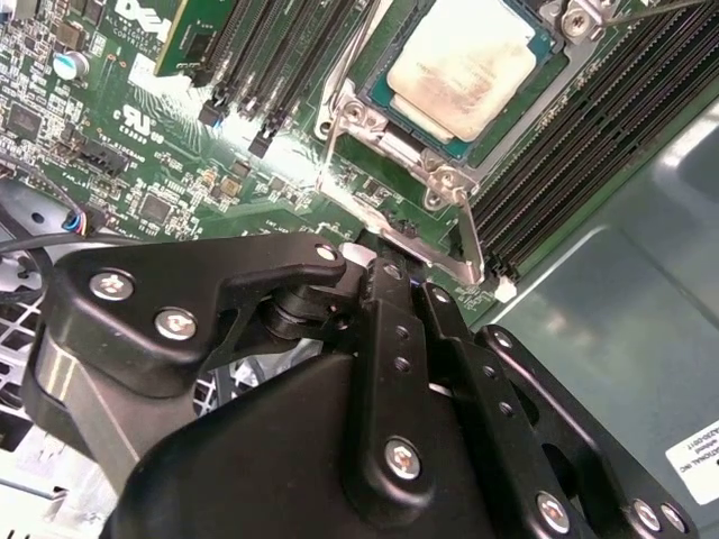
What's the camera's distance to pixel [196, 237]?
=> 8.2 inches
Need the farther of pixel [328, 460] and pixel [30, 167] from the camera.
=> Pixel [30, 167]
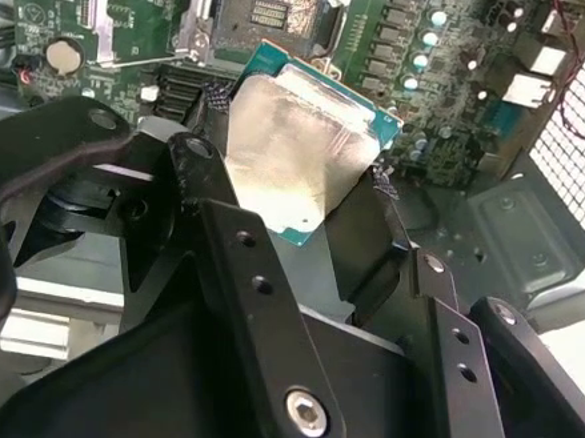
What's the camera's distance to pixel [255, 131]?
=> 5.4 inches
Need the farther of pixel [41, 286] and pixel [496, 245] from the camera.
=> Pixel [496, 245]
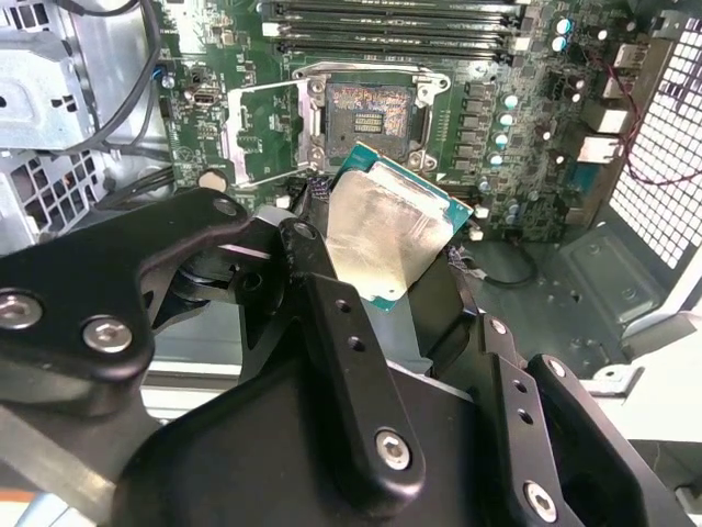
What's the camera's distance to pixel [255, 62]?
=> 11.0 inches
Need the farther of pixel [148, 42] and pixel [71, 467] from the camera.
=> Pixel [148, 42]
